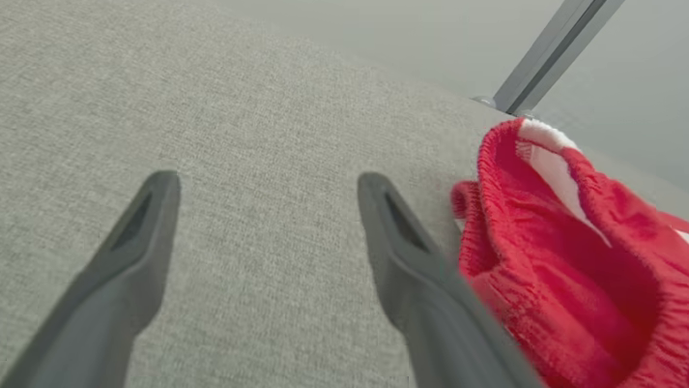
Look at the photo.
Operator: Determine whether pixel 71,199 or pixel 168,4 is closer to the camera.
Robot: Between pixel 71,199 and pixel 168,4, the one closer to the camera is pixel 71,199.
Operator: Not the pixel distance, the real one: how far is pixel 168,4 from pixel 411,236?
Robot: Taking depth into account, pixel 168,4 and pixel 411,236 are 27.5 centimeters apart.
Operator: Between pixel 130,297 and pixel 564,100, which is at greater depth?
Robot: Of the pair pixel 130,297 and pixel 564,100, the one farther out is pixel 564,100.
Operator: closer to camera: pixel 109,107 or pixel 532,325?
Robot: Pixel 109,107 and pixel 532,325 differ in depth, and the closer of them is pixel 532,325.
